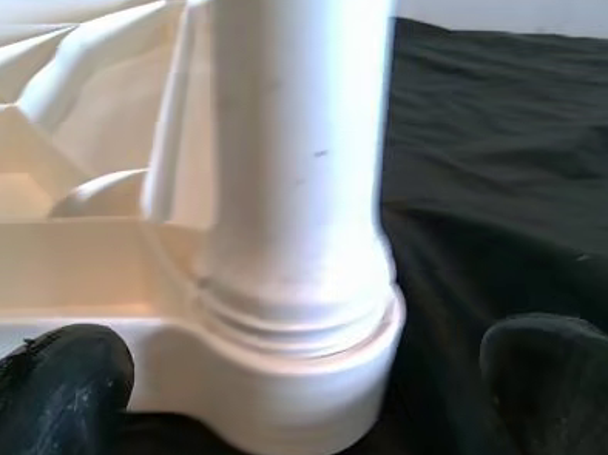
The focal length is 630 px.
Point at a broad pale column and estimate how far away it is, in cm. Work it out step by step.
Location: (295, 270)
Endpoints: (218, 139), (380, 141)
Apparent span = sqrt((380 - 218)^2 + (141 - 139)^2) = 162 px
True span: about 3.3 cm
Depth = focal length * true span / apparent span = 630 * 3.3 / 162 = 12.8 cm
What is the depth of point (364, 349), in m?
0.14
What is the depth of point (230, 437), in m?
0.16
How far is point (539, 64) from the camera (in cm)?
50.4
